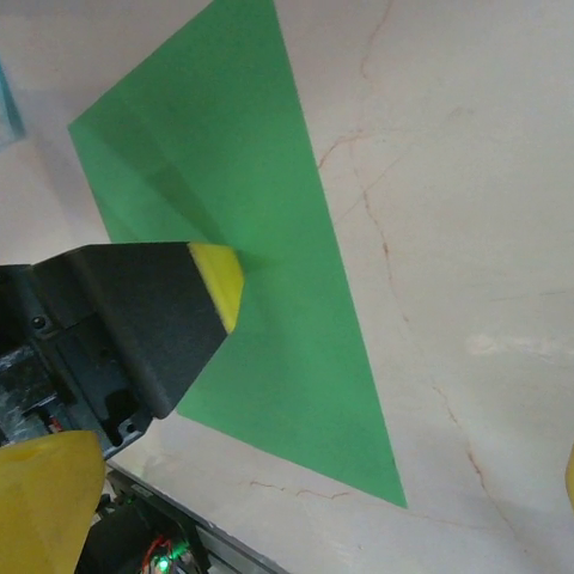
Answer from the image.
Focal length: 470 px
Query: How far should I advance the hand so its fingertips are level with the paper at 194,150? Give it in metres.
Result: 0.130 metres
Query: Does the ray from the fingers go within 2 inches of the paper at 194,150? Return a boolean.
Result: False
